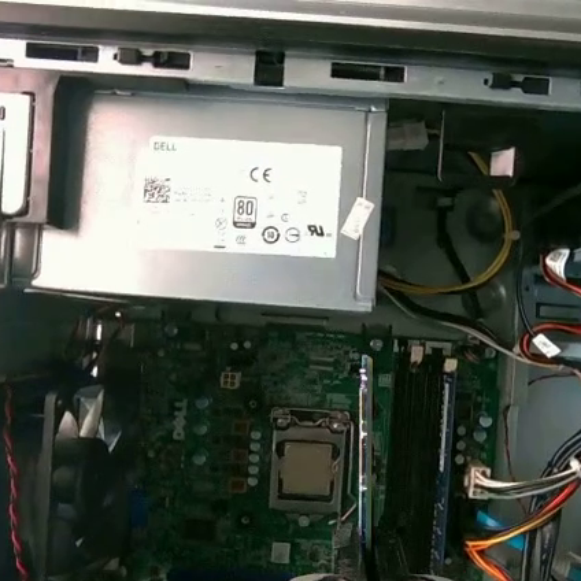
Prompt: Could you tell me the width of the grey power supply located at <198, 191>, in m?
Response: 0.079 m.

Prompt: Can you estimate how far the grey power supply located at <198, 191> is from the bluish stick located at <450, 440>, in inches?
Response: 8.4 in.

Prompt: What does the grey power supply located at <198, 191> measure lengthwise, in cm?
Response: 11.8 cm.

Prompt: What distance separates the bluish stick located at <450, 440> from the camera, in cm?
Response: 33.2 cm.

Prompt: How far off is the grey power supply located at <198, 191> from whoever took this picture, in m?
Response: 0.206 m.

